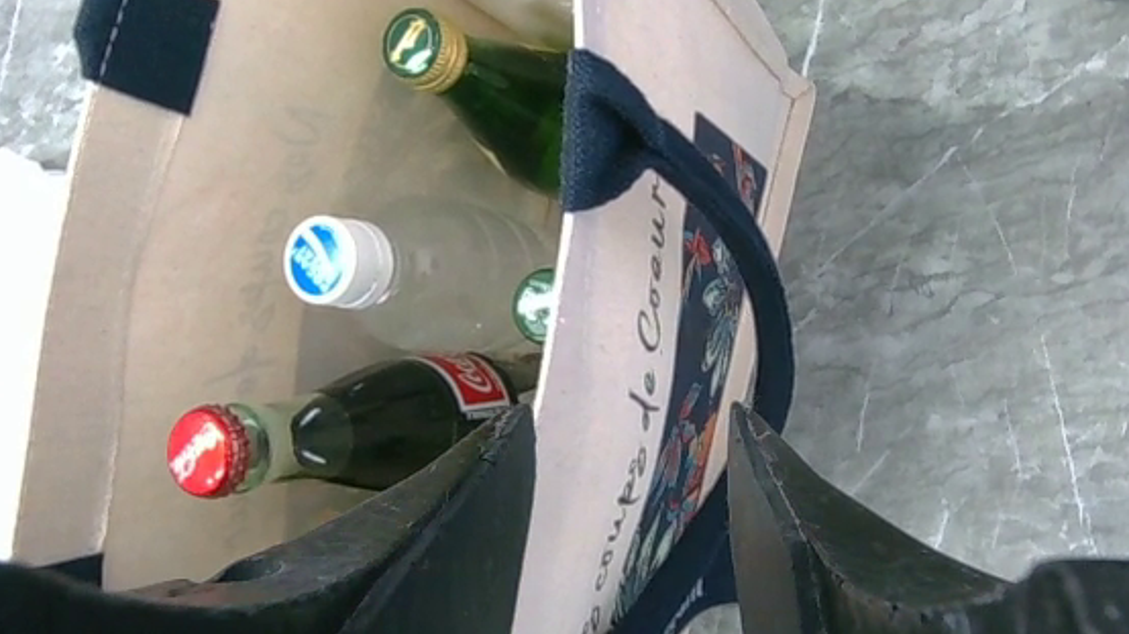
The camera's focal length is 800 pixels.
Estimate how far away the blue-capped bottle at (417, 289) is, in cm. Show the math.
Actual span ~ 5.9 cm
Edge pixels: (417, 202), (417, 351)
Span in the image = 351 - 202 = 149 px
Depth = focal length * actual span / span in the image = 800 * 5.9 / 149 = 31.7 cm
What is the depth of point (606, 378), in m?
0.211
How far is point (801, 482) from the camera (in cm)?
10.4
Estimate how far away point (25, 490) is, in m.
0.245
